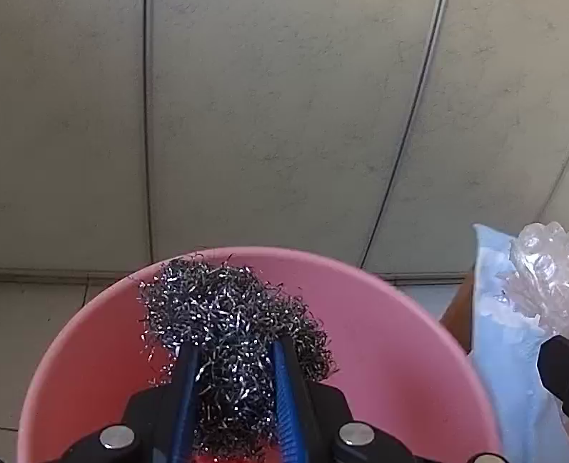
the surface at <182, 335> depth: 11.5 centimeters
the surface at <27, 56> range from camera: 48.0 centimeters
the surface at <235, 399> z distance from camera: 10.8 centimeters
